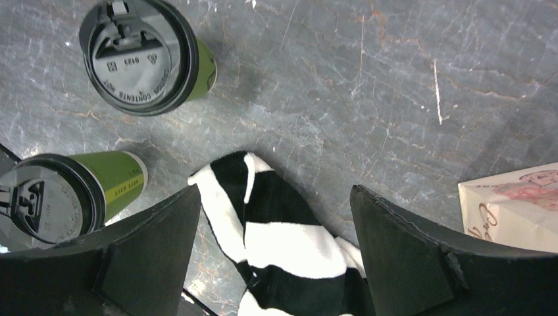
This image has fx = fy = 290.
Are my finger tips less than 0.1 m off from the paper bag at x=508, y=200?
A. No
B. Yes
A

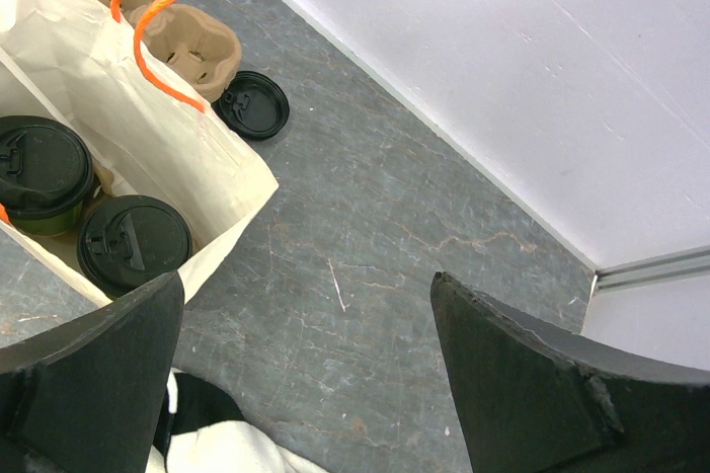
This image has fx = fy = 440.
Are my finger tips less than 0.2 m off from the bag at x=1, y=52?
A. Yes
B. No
B

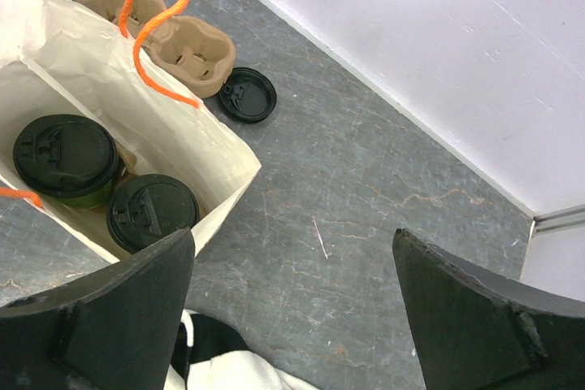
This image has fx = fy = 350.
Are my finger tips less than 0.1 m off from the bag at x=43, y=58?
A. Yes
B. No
B

